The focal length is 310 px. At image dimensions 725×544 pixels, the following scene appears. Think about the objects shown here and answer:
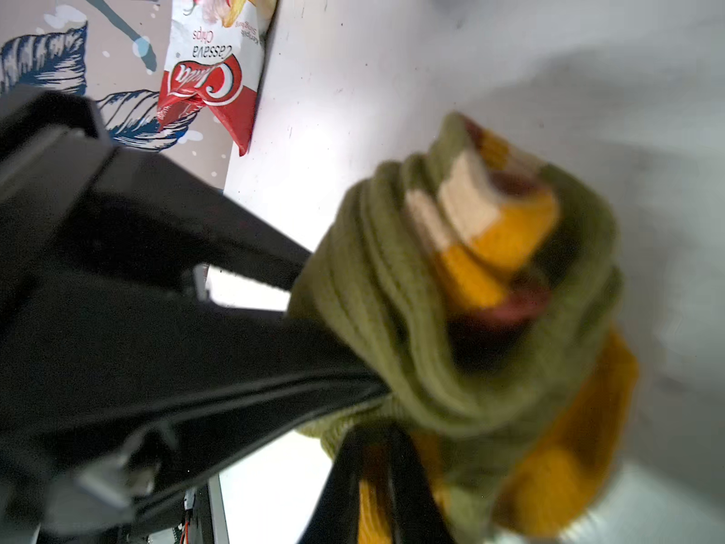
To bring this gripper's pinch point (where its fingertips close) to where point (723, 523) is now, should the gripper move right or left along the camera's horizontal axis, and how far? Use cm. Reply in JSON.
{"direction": "right", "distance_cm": 6.4}

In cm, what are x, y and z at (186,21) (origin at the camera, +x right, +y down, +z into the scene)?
(-22.9, -30.6, 40.4)

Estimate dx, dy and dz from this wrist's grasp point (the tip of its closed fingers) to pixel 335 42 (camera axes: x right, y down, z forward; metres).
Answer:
(-0.022, -0.202, 0.121)

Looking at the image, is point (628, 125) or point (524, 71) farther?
point (524, 71)

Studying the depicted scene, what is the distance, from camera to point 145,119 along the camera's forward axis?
0.51 metres

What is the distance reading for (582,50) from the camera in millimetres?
79

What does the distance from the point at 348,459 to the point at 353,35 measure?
0.22 meters

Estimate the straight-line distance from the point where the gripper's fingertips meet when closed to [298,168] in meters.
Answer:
0.20

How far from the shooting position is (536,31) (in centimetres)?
9.1

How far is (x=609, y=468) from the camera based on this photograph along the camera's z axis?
0.07 meters

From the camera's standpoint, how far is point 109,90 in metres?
0.47

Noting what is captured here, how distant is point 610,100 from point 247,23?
0.40 metres

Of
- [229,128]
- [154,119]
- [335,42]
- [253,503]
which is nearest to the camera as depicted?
[335,42]

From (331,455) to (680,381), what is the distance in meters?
0.10

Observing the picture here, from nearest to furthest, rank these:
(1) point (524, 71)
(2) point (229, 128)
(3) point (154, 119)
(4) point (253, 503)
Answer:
(1) point (524, 71) < (4) point (253, 503) < (2) point (229, 128) < (3) point (154, 119)

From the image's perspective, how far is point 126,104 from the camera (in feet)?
1.61

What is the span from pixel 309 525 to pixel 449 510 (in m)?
0.04

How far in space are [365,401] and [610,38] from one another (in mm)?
110

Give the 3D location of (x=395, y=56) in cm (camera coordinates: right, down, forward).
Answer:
(1.7, -10.2, 15.2)

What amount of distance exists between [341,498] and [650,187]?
0.307ft

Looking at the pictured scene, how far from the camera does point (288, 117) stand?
0.29m

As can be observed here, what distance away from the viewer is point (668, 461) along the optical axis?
6.1 centimetres

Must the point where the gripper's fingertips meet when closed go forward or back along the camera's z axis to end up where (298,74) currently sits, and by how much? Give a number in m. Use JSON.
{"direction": "forward", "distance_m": 0.183}

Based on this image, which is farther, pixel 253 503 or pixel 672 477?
pixel 253 503

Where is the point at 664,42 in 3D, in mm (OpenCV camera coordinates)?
(69, -49, 65)

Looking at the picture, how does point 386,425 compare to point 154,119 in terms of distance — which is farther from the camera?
point 154,119

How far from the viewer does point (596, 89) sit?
0.08 m
